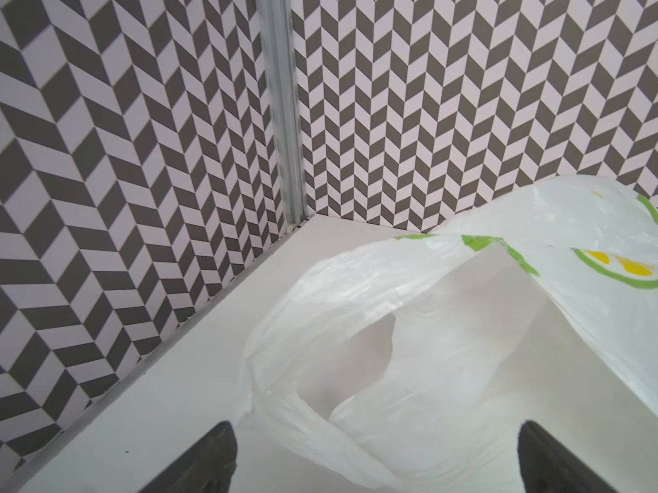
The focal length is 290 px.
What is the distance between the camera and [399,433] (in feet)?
0.643

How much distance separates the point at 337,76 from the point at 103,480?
18.37 inches

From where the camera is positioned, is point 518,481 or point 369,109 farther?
point 369,109

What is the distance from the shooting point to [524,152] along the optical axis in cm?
37.8

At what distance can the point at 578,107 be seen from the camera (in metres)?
0.335

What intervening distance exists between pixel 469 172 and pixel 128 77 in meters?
0.405

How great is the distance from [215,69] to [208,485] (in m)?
0.398

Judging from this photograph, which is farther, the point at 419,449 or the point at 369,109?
the point at 369,109

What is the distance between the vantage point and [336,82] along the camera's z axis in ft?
1.430

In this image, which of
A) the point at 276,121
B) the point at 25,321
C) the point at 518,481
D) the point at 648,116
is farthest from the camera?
the point at 276,121

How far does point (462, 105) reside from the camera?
1.260 ft

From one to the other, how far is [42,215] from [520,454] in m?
0.324

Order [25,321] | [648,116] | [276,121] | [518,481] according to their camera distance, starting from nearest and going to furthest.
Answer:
[518,481]
[25,321]
[648,116]
[276,121]

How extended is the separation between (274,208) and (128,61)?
27.0 cm

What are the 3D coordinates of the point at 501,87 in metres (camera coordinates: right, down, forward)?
(0.223, -0.192, 0.359)

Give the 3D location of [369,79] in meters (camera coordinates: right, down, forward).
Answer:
(0.061, -0.218, 0.416)

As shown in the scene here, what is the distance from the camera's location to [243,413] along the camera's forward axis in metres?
0.224

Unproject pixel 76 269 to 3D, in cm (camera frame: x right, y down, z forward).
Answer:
(-20.7, 1.9, 27.0)

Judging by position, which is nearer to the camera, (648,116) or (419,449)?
(419,449)

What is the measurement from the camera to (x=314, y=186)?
0.528 metres

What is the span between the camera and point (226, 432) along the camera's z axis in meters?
0.083

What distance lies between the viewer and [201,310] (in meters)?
0.369

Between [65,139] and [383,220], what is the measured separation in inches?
15.27
